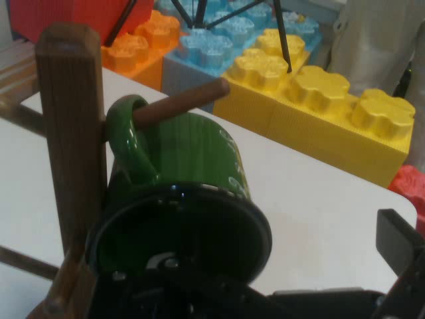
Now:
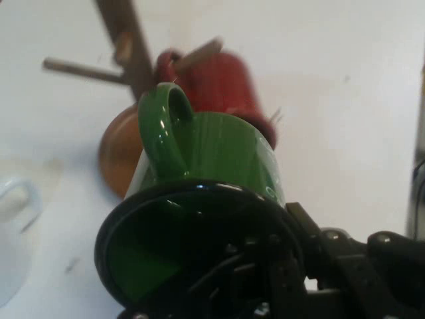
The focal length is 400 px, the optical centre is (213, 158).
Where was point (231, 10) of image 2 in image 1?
hidden
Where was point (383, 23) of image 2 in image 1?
[363, 255]
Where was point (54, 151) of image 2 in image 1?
out of view
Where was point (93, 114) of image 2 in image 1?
[26, 289]
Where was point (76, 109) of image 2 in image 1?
[10, 278]
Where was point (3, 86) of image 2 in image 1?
out of view
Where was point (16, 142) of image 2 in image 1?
out of view
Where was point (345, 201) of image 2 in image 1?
out of view
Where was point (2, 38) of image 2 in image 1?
out of view
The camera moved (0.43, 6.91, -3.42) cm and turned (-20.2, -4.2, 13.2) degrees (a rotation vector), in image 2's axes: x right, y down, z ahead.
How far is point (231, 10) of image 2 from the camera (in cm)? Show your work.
Match in image 1: hidden, so can't triangulate
Estimated depth ~ 55.1 cm
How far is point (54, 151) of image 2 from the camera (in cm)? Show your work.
Match in image 1: out of view, so can't triangulate
Estimated depth ~ 45.2 cm
